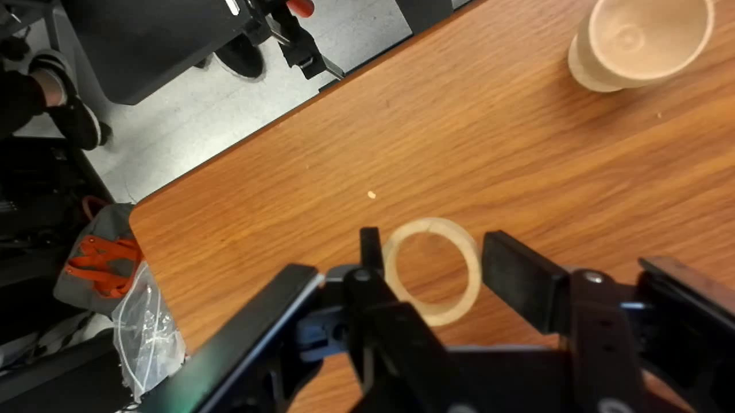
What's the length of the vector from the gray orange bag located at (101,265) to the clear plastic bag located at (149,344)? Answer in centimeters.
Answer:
29.1
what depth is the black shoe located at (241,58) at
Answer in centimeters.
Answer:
98.8
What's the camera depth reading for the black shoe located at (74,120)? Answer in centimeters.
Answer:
104.9
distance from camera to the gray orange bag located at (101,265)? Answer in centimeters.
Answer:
100.2
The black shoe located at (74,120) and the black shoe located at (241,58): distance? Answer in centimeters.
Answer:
45.6
